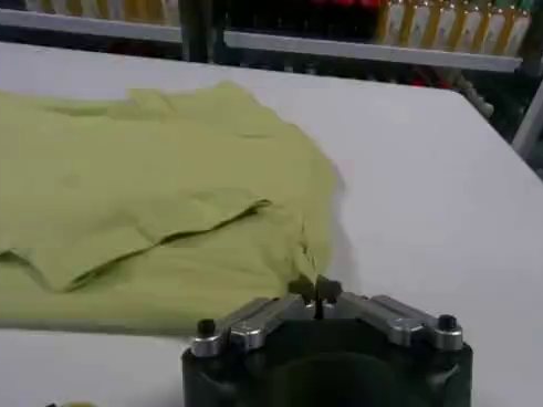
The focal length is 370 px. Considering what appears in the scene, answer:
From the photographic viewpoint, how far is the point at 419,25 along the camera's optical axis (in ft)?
3.269

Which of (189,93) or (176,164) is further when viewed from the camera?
(189,93)

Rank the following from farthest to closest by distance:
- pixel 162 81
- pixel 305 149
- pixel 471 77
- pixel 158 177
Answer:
pixel 471 77, pixel 162 81, pixel 305 149, pixel 158 177

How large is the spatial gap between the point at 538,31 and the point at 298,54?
701mm

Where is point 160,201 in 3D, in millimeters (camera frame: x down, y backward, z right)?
(-1, -295, -85)

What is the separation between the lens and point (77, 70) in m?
0.535

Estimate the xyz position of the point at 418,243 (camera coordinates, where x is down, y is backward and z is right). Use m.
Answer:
(0.032, -0.280, 0.117)

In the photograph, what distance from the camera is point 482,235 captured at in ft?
0.958

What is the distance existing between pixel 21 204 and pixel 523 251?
391 mm

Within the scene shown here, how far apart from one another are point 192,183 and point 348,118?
0.783 ft

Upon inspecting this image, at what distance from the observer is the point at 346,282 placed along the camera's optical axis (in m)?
0.245

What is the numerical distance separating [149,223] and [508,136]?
1.181 meters

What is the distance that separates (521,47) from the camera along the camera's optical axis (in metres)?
1.013

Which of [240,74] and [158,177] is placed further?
[240,74]

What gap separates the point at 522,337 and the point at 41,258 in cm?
30.6

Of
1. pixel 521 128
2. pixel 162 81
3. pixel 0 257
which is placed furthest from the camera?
pixel 521 128

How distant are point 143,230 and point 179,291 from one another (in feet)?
0.211

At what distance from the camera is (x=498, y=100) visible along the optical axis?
114.3 cm

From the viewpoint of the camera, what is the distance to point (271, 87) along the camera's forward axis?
1.749 feet

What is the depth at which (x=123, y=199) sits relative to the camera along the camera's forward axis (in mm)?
296

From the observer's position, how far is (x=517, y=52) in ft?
3.337

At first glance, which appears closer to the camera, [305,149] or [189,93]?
[305,149]

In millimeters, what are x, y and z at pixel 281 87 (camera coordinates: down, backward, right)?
(-167, -536, 15)
